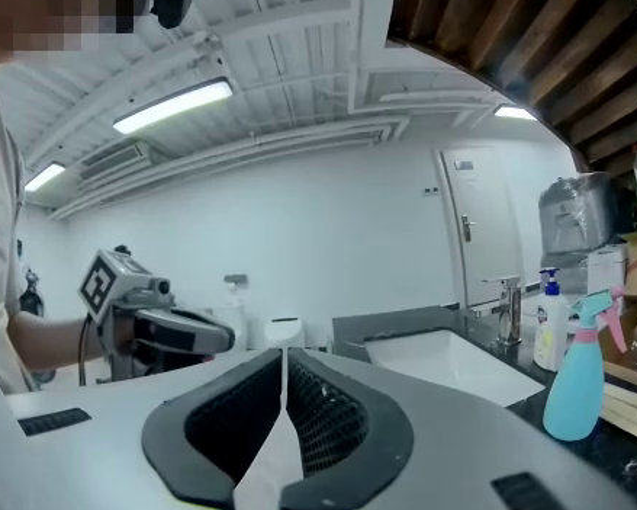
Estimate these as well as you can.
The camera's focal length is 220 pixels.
Estimate depth: point (377,263). I need it in m. Answer in JSON.
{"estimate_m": 2.57}
Can you measure point (438,205) to point (151,188)? I need it in m. Answer in JSON.
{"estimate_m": 3.98}
How far off is point (438,205) from whoever took this picture? I need it in m. Answer in JSON.
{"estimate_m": 2.55}
In this picture, how far from the camera is point (285,204)? I need it in m. Answer in JSON.
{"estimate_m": 2.61}
How much distance separates the camera from point (459,201)? I need it in m. Answer in JSON.
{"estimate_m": 2.53}
What is the depth value of point (151,188)? I need it in m. Answer in JSON.
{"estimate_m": 2.60}
From the camera, how far is point (314,163)? I need it in m. Answer in JSON.
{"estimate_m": 2.61}
